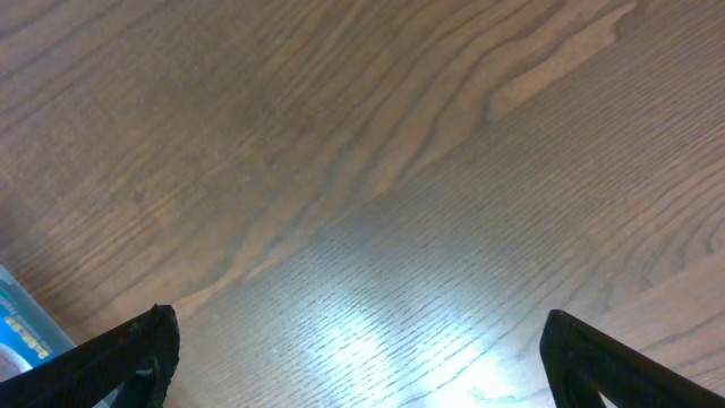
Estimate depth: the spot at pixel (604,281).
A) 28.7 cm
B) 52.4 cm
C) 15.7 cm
A) 28.7 cm
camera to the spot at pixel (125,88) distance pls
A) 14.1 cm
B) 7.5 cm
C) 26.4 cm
C) 26.4 cm
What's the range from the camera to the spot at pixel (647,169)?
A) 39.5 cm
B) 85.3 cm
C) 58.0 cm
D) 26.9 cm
D) 26.9 cm
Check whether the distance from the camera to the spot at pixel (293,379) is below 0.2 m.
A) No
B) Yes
A) No
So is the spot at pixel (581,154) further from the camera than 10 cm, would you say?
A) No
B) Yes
B) Yes
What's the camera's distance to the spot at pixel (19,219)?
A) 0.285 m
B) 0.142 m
A) 0.285 m
